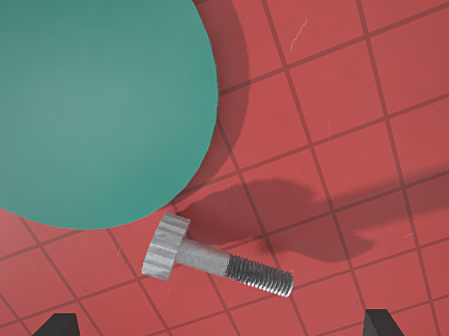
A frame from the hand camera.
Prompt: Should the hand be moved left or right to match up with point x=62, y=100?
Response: left

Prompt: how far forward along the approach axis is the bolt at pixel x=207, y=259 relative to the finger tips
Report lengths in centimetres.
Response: 1.2 centimetres

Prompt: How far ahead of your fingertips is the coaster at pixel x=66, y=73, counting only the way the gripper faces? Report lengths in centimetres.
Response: 1.9 centimetres

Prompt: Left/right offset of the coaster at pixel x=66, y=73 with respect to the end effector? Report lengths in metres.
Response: left 0.042 metres

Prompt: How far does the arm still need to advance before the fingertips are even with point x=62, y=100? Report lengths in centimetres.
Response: 1.9 centimetres

